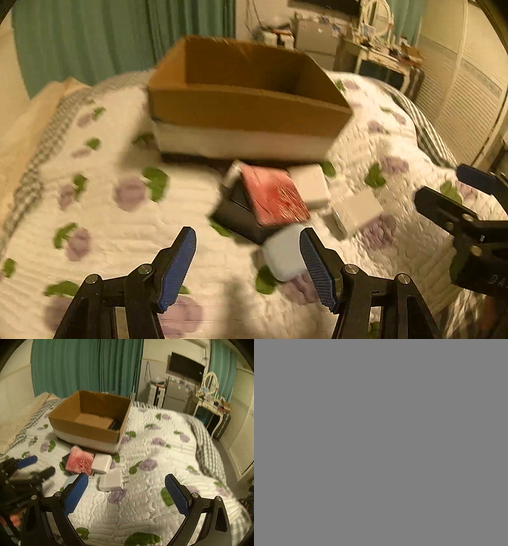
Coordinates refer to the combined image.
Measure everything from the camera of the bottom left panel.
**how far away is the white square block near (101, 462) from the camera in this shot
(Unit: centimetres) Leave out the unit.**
25.4

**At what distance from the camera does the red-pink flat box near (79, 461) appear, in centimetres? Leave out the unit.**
22.9

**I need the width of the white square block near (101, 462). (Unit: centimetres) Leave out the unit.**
4.8

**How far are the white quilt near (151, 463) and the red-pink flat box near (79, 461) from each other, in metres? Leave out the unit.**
0.176

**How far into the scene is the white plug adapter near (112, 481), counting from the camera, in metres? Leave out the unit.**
0.200

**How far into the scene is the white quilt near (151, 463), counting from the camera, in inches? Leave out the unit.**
8.5

